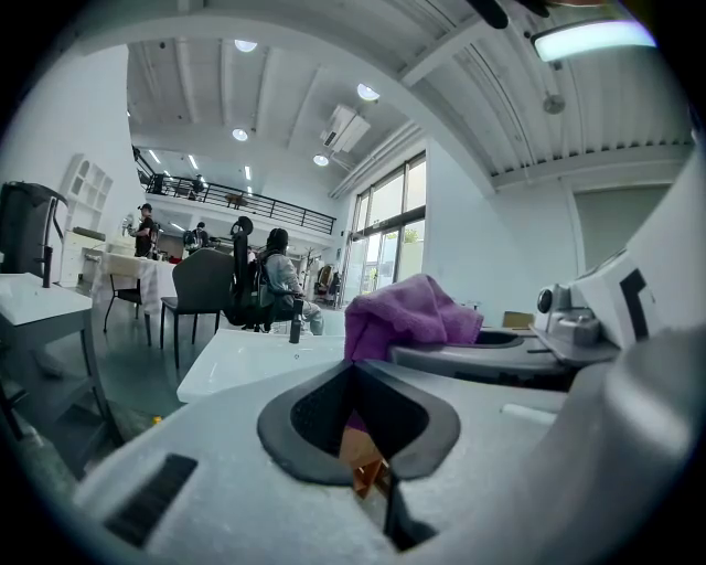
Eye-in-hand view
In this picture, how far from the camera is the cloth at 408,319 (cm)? 9 centimetres
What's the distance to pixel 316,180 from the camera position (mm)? 6253 millimetres
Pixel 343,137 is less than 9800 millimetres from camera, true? Yes
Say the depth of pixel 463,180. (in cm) 237 centimetres
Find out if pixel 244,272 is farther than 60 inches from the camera No
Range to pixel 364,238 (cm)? 535 centimetres
